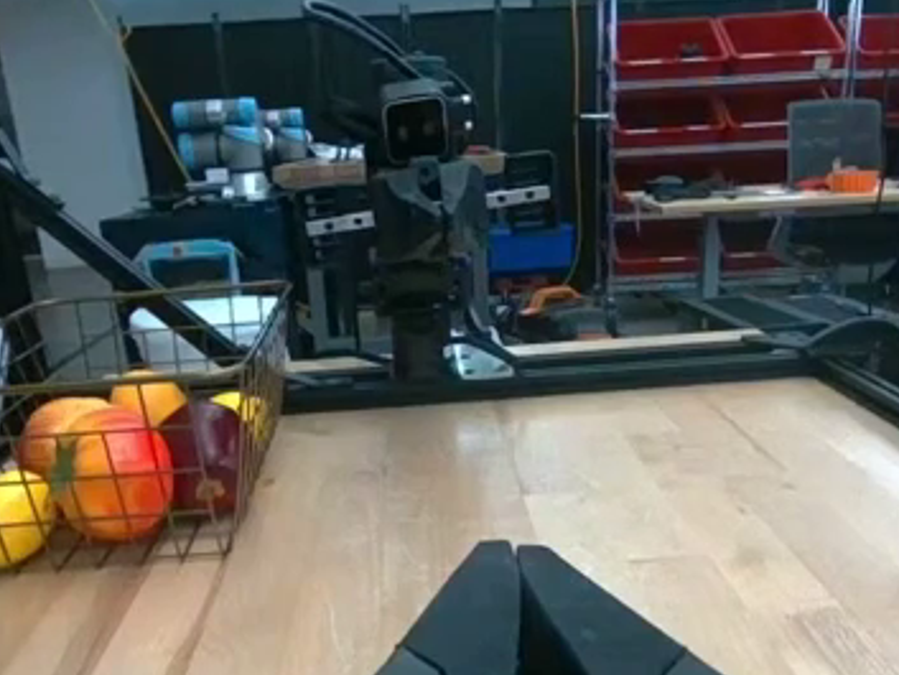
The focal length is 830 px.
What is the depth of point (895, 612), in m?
0.408
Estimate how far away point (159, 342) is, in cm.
78.2
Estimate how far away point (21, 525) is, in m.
0.493
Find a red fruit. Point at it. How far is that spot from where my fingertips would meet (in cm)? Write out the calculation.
Where the fingertips would meet: pixel (527, 575), depth ≈ 10.9 cm
Red fruit: pixel (202, 431), depth ≈ 53.6 cm
Ahead = object depth − fingertip depth = 53.6 − 10.9 = 42.7 cm
Right of the fingertips ≈ -17.0 cm
Down from the fingertips ≈ -2.0 cm
Straight-line distance = √(ahead² + right² + down²) = √(42.7² + (-17.0)² + (-2.0)²) = 46.0 cm
